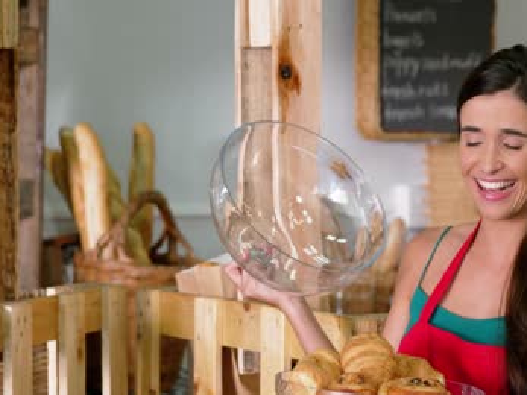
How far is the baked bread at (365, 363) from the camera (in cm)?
126.9
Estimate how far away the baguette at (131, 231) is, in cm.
367.6
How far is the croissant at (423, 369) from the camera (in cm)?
129.3
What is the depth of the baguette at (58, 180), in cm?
391.6
